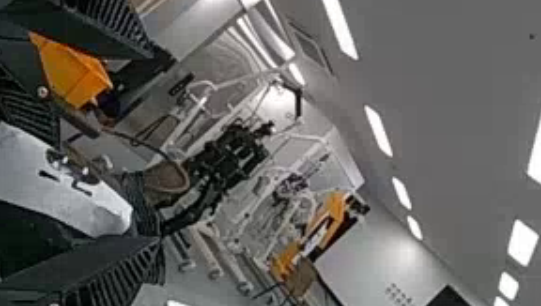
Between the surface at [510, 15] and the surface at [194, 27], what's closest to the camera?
the surface at [510, 15]
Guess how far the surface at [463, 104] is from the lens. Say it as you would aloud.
three hundred forty-three centimetres
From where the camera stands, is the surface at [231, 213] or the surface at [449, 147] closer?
the surface at [449, 147]
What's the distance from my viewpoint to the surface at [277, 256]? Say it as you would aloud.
six hundred fifty-five centimetres
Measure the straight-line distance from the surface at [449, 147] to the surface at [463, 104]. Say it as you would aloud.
ninety-four centimetres
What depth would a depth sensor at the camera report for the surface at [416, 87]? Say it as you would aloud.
three hundred ninety-five centimetres
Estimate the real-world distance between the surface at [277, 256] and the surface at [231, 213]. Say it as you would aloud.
one hundred fifty-three centimetres
